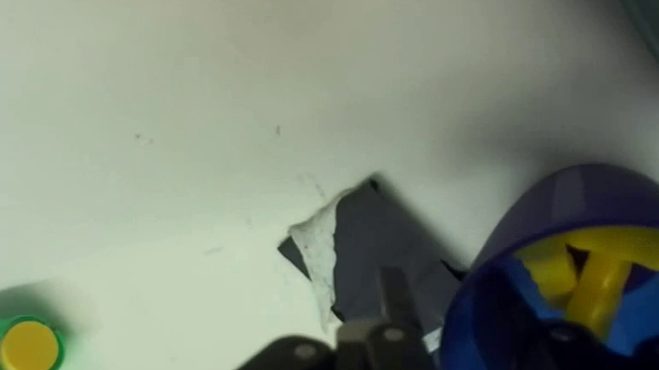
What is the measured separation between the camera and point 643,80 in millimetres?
187

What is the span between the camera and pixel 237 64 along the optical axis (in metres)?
0.225

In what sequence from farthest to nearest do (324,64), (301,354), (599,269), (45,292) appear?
(45,292), (324,64), (599,269), (301,354)

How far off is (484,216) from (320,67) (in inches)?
3.01

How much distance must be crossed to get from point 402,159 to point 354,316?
0.068 meters

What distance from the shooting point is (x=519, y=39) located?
19.4 centimetres

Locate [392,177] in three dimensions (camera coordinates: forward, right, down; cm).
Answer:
(22.2, 2.2, -0.2)

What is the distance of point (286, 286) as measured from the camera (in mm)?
252

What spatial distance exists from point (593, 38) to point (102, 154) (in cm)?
18.7

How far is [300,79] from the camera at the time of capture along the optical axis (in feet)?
0.721

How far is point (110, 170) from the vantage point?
0.258m

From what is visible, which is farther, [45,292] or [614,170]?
[45,292]

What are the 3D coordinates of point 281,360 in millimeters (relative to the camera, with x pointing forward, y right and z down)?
(116, -9, 33)

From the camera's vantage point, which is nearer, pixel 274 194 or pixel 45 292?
pixel 274 194

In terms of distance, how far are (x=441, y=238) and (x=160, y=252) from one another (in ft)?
0.396

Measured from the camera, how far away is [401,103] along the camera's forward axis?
8.33 inches

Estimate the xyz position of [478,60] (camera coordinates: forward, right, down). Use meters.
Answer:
(0.200, 0.047, -0.039)

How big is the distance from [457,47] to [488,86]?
0.052 feet

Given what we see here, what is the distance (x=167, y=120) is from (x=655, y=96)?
168 millimetres

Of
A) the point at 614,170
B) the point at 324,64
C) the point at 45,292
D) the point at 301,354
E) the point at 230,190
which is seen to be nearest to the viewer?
the point at 301,354

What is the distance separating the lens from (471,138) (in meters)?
0.209

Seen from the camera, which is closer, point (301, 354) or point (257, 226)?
point (301, 354)

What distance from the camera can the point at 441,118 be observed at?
0.687 feet
